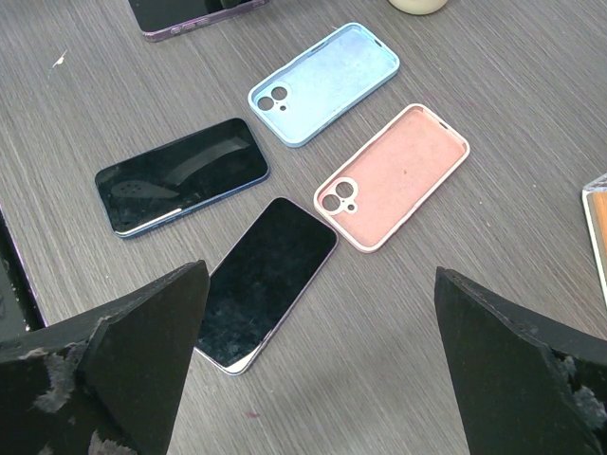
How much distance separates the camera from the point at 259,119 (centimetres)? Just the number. 40.3
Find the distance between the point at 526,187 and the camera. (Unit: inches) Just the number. 14.9
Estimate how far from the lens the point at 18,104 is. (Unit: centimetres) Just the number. 41.3
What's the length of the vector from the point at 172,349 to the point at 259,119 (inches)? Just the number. 12.4
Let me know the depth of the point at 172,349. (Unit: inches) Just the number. 4.8
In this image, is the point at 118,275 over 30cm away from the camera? Yep.
